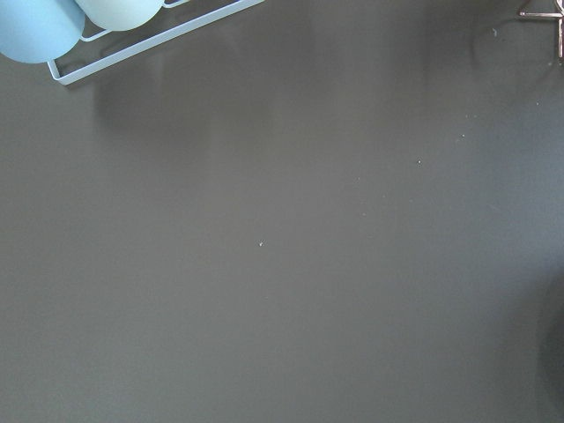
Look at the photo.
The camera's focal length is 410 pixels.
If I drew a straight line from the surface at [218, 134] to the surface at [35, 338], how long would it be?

Going straight from the surface at [218, 134] to the surface at [35, 338] covers 27.0 cm.

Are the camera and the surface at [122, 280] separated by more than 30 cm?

yes

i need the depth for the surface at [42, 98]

The z-distance from the camera to the surface at [42, 98] is 42.5 cm.

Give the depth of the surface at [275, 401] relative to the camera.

The surface at [275, 401] is at a depth of 38.6 cm.

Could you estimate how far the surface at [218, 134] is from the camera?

The camera is separated from the surface at [218, 134] by 41.6 cm.

